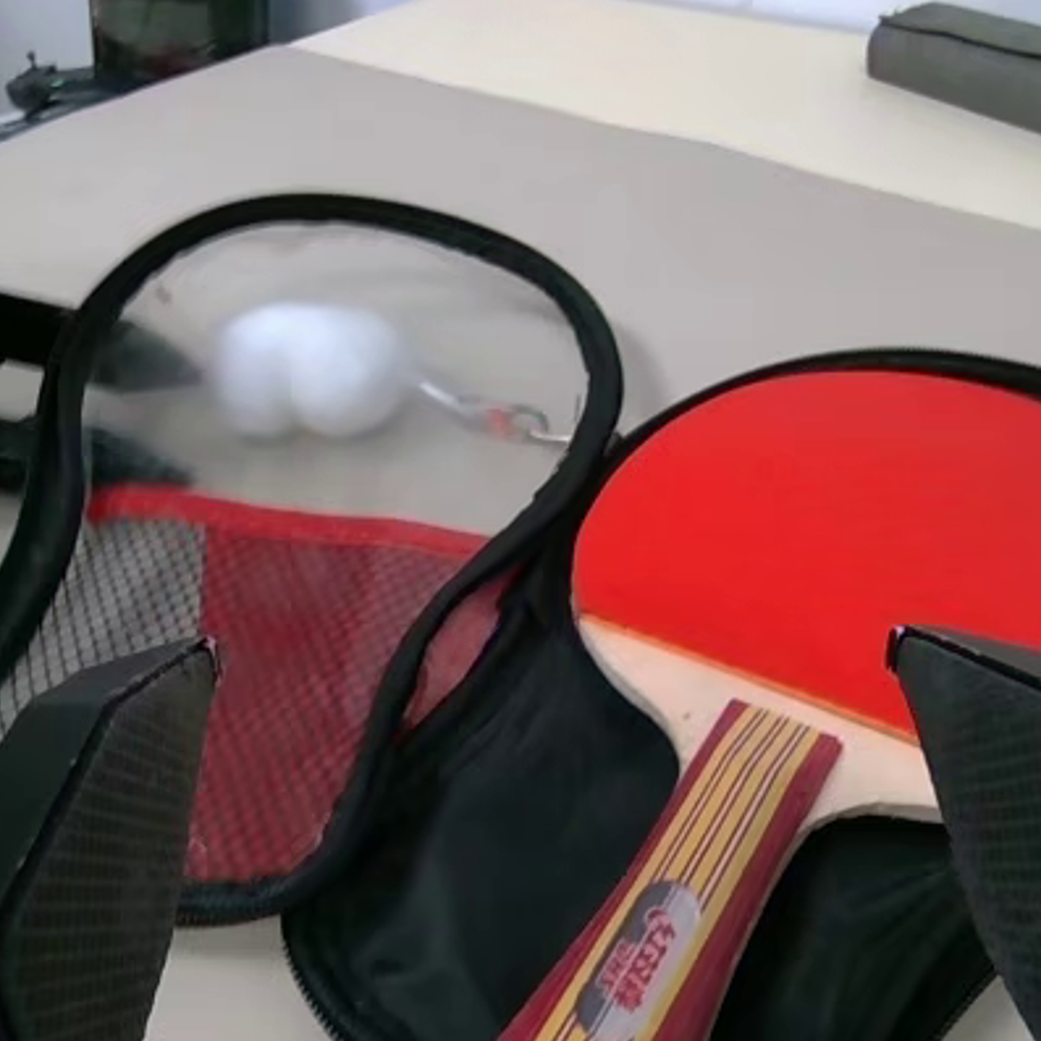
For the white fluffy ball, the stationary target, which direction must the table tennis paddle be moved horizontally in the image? Left.
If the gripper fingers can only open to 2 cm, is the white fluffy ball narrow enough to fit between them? No.
